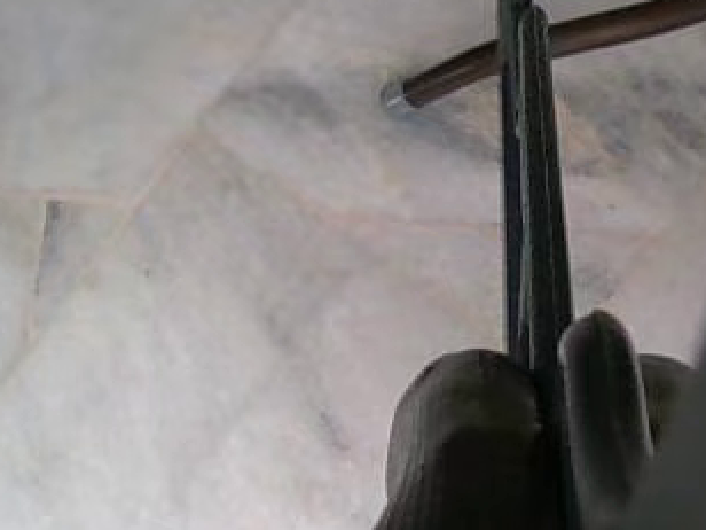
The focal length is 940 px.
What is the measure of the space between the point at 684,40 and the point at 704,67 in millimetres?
25

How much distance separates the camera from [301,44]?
2.287 feet

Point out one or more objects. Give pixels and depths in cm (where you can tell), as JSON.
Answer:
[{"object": "pale tiled floor", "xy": [42, 356], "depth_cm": 69.4}, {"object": "hanger", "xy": [521, 102]}]

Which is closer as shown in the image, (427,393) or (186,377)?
(427,393)

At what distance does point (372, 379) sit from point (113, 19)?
0.33 m

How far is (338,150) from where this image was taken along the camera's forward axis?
0.68 metres

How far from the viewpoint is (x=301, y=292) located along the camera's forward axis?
66.8 cm

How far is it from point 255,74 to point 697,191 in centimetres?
32.6

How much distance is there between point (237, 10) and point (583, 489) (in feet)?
2.19

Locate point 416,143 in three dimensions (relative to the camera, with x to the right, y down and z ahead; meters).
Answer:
(0.046, -0.085, 0.671)

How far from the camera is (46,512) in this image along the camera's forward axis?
677mm

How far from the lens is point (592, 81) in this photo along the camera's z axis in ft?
2.15

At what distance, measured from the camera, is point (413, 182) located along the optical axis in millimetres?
666

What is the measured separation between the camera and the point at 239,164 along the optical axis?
69.1 cm

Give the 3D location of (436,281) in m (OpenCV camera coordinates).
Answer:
(0.059, 0.012, 0.652)

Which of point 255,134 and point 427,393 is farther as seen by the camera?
point 255,134

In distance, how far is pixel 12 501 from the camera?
0.68 meters
